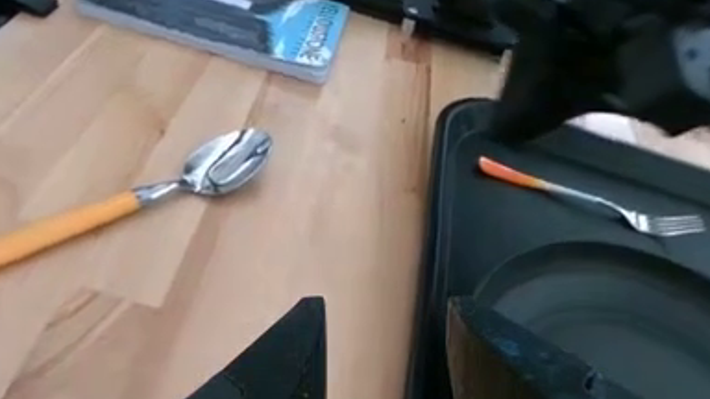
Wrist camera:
### Looking from the camera, how much further away is pixel (159, 47) than pixel (624, 259)? Tell me briefly.
Roughly 9.5 centimeters.

### what depth is the fork at (592, 198) at
Tell me briefly.
About 47.9 centimeters.

### What's the depth of pixel (411, 244) in this frame? Tell me briefly.
It's 38.7 centimeters away.

### Check whether the distance from the camera to pixel (233, 372) exceeds 4 centimeters. Yes or no?
yes

